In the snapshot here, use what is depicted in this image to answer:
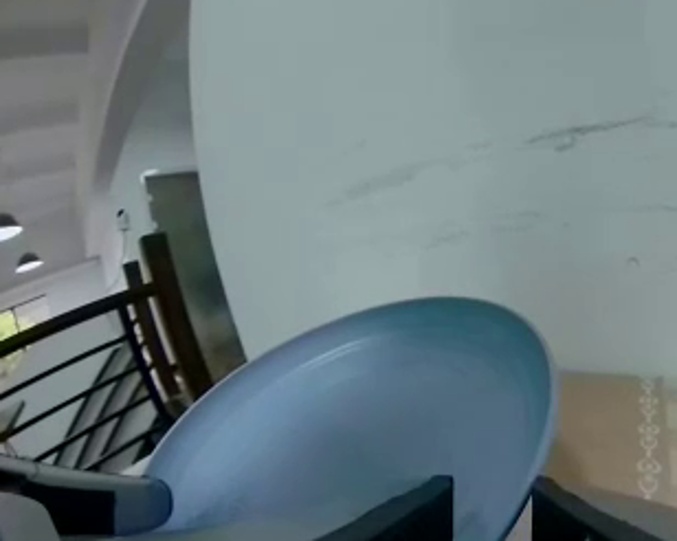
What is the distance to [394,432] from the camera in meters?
0.159

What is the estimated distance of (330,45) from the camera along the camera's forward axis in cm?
54.5

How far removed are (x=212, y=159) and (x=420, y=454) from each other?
99.4 centimetres

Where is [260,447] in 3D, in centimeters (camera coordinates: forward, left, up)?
(19.7, 5.3, -10.3)

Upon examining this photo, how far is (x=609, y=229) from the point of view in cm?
26.9

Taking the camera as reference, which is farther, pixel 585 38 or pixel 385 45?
pixel 385 45

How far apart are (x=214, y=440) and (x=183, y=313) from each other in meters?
2.089

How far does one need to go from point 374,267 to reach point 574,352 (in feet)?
1.111

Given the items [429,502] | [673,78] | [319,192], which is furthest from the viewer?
[319,192]

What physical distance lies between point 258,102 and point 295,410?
0.708m

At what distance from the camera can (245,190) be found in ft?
2.777

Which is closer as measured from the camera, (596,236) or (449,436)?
(449,436)

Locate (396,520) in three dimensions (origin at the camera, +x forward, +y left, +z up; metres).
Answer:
(0.070, -0.010, -0.062)

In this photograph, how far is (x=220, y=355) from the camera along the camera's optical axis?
174.71 inches

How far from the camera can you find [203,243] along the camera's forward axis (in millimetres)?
4622

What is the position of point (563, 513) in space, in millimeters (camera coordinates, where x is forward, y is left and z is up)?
(57, -52, -63)

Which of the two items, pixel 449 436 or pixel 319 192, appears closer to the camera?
pixel 449 436

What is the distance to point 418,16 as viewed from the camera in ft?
1.342

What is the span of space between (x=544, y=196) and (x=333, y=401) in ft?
1.011

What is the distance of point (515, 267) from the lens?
1.195ft

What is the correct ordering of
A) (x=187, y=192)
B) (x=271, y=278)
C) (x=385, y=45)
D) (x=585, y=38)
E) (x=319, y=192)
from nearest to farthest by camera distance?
(x=585, y=38) → (x=385, y=45) → (x=319, y=192) → (x=271, y=278) → (x=187, y=192)

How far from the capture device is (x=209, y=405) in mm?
227

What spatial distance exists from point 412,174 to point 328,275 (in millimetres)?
268
